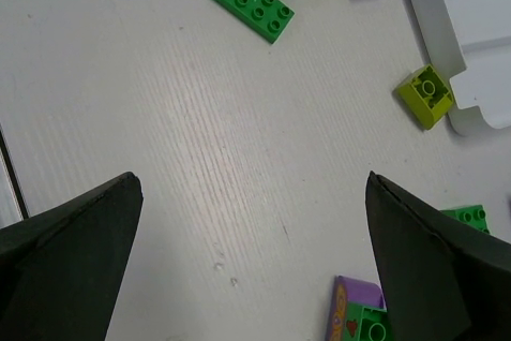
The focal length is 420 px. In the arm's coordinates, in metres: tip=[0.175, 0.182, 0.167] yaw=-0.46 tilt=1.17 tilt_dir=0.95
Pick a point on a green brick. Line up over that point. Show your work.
Green brick: at (356, 336)
Going straight down, the gripper lands at: (181, 212)
Gap right in the picture ≈ 0.115 m
Gap up in the picture ≈ -0.080 m
Picture right, in the arm's axes = (cos(yaw), sin(yaw)) = (cos(-0.46), sin(-0.46)) = (0.896, -0.444)
Picture up, in the arm's axes = (-sin(yaw), cos(yaw)) = (0.444, 0.896)
Move = gap right × picture right + gap up × picture up = 0.115 × (0.896, -0.444) + (-0.080) × (0.444, 0.896) = (0.068, -0.123) m
Goal = tip + move = (0.175, 0.182) + (0.068, -0.123) = (0.243, 0.059) m
Length of the move = √(0.068² + (-0.123)²) = 0.141 m
Lined up to begin with (within 0.02 m)? 0.141 ≥ 0.02, so no
